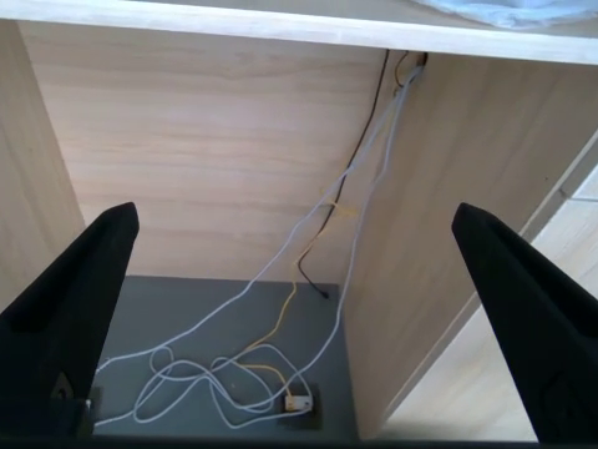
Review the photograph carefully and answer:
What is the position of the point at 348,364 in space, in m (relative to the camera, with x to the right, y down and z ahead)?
(0.140, 0.396, 1.182)

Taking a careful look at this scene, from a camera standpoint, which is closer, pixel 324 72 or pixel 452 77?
pixel 452 77

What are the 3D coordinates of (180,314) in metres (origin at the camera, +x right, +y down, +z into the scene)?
(-0.351, 0.271, 1.221)

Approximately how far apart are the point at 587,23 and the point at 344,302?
3.374 ft

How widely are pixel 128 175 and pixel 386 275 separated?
662mm

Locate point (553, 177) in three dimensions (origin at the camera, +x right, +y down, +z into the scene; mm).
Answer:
(266, -48, 459)

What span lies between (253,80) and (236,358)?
0.734m

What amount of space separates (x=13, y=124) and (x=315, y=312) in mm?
903

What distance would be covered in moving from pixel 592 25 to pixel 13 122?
34.31 inches

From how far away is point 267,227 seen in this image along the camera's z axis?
3.843ft

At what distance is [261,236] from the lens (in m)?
1.196

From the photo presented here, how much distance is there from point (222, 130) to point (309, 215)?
0.338 meters

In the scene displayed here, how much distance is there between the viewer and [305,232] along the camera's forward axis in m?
1.179

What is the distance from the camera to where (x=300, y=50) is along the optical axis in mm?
837

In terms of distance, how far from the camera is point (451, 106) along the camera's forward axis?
69.4 centimetres

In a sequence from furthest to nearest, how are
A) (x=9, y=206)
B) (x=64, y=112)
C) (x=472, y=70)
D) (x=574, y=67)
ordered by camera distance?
(x=64, y=112) > (x=9, y=206) > (x=472, y=70) > (x=574, y=67)

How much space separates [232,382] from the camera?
1.115 meters

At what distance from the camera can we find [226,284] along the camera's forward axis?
1.297 metres

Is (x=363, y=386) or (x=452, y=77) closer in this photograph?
(x=452, y=77)

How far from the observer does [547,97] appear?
1.582ft

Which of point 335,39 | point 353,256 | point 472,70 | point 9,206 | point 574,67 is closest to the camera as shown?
point 335,39

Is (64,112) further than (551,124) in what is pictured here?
Yes

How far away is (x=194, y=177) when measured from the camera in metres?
1.036
